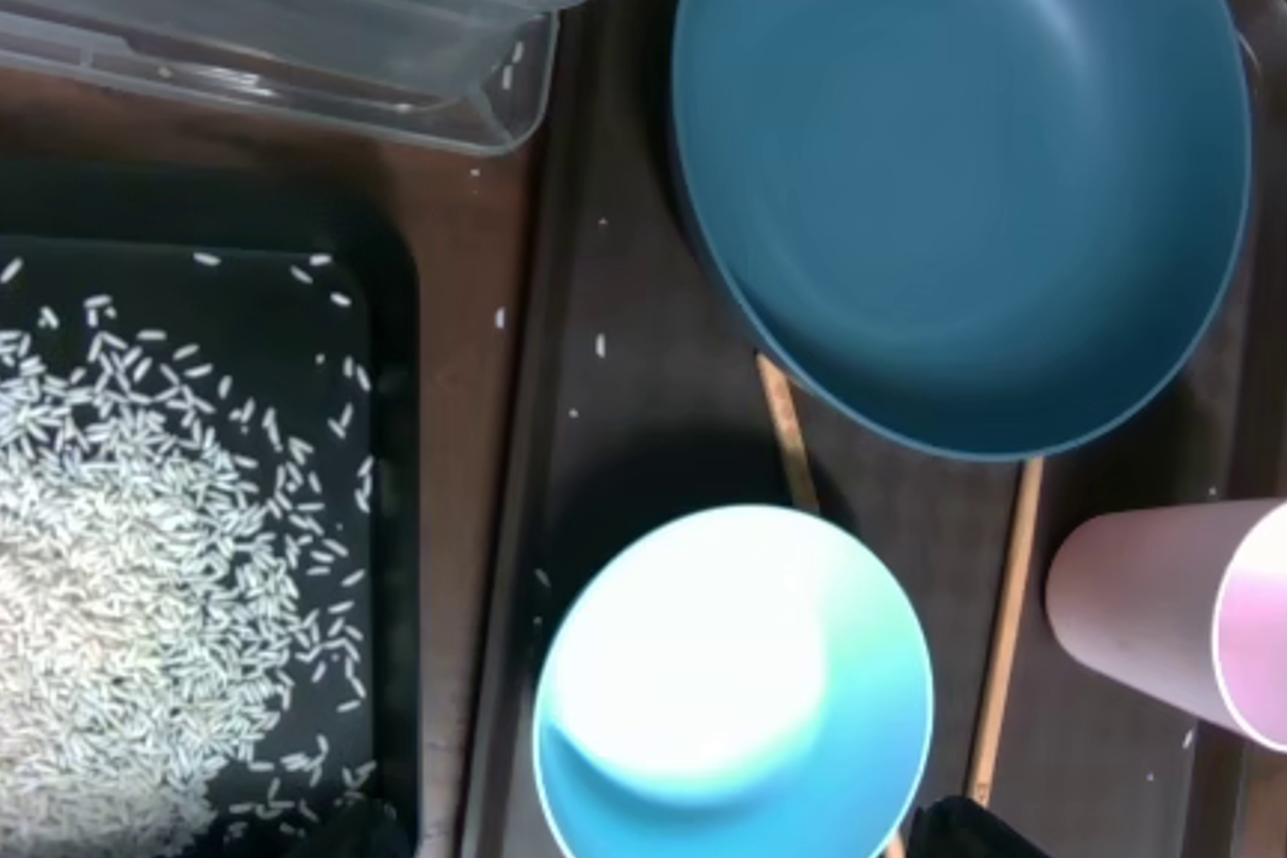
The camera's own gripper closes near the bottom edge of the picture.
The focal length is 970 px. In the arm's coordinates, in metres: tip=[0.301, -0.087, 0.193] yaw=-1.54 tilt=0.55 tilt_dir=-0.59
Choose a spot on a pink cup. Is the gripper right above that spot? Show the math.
Pink cup: at (1199, 630)
Spot straight below the gripper: (419, 613)
Gap right in the picture: about 0.209 m
Gap up in the picture: about -0.001 m
Picture right, in the arm's axes = (cos(yaw), sin(yaw)) = (cos(-1.54), sin(-1.54)) = (0.031, -1.000)
Picture up, in the arm's axes = (-sin(yaw), cos(yaw)) = (1.000, 0.031)
Move = gap right * picture right + gap up * picture up = 0.209 * (0.031, -1.000) + (-0.001) * (1.000, 0.031) = (0.005, -0.209) m
Target = tip + move = (0.301, -0.087) + (0.005, -0.209) = (0.306, -0.296) m
Length of the move = sqrt(0.005^2 + (-0.209)^2) = 0.209 m
Lined up (within 0.02 m)? 0.209 >= 0.02, so no
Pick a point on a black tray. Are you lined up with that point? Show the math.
Black tray: at (99, 221)
Spot straight below the gripper: (419, 613)
Gap right in the picture: about -0.083 m
Gap up in the picture: about 0.104 m
Picture right, in the arm's axes = (cos(yaw), sin(yaw)) = (cos(-1.54), sin(-1.54)) = (0.031, -1.000)
Picture up, in the arm's axes = (-sin(yaw), cos(yaw)) = (1.000, 0.031)
Move = gap right * picture right + gap up * picture up = -0.083 * (0.031, -1.000) + 0.104 * (1.000, 0.031) = (0.101, 0.086) m
Target = tip + move = (0.301, -0.087) + (0.101, 0.086) = (0.402, -0.001) m
Length of the move = sqrt(0.101^2 + 0.086^2) = 0.133 m
Lined up (within 0.02 m)? 0.133 >= 0.02, so no
